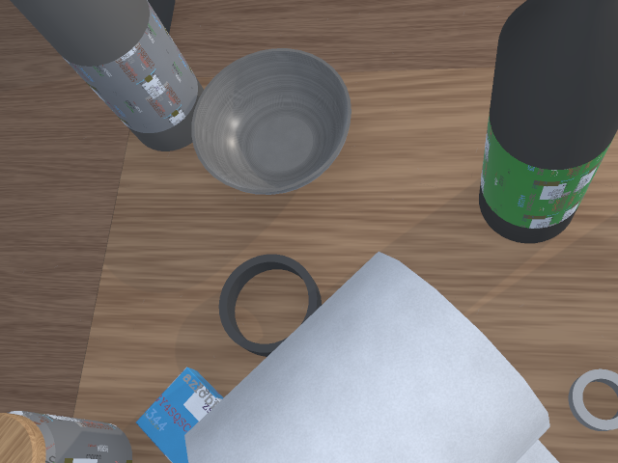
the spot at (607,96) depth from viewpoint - 35.5 centimeters
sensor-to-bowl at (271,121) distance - 66.8 centimeters
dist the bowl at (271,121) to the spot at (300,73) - 5.8 centimeters
